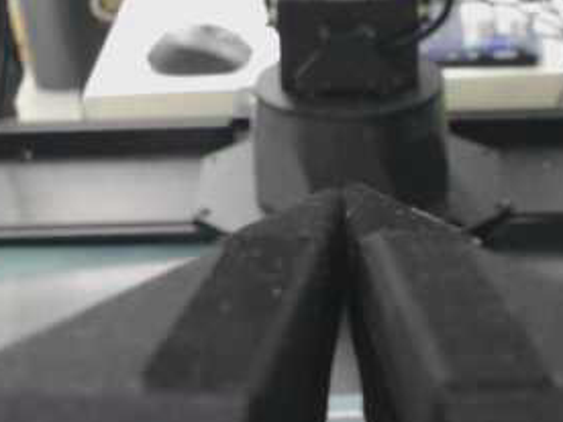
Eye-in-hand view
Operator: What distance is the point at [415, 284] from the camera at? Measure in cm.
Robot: 11.0
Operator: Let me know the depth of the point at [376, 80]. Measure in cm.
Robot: 68.3
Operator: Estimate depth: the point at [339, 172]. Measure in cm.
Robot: 69.6
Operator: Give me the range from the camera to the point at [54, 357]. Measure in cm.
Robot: 9.3
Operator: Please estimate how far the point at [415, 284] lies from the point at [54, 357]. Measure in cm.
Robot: 3.2
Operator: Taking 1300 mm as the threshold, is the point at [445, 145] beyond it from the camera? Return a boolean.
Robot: False
